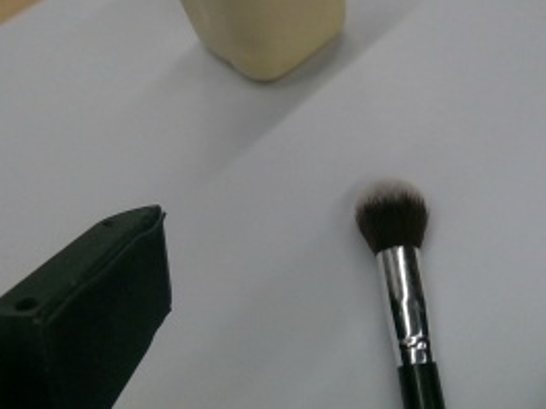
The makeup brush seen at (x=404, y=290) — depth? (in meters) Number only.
0.197

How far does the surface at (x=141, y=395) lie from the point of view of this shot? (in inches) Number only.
8.4

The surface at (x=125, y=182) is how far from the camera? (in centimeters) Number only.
27.6

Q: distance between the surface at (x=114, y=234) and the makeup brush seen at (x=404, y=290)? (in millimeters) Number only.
147

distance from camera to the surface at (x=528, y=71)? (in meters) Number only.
0.259

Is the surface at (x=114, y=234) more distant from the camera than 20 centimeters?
No.

